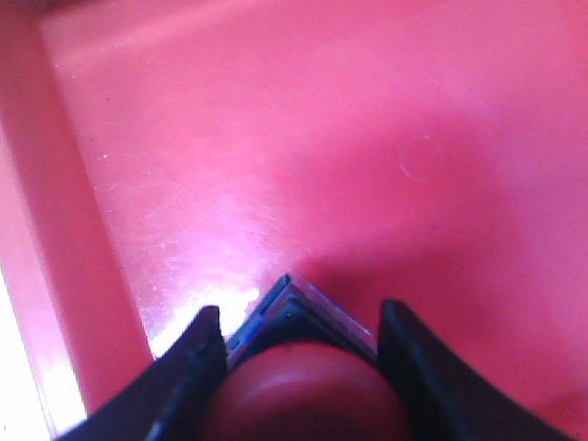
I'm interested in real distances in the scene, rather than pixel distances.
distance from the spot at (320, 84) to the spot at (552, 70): 8.3 cm
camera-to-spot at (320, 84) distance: 19.1 cm
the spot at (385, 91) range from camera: 18.9 cm
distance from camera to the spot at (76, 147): 19.1 cm
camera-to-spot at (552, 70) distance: 18.6 cm
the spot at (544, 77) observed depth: 18.6 cm
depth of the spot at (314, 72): 19.1 cm
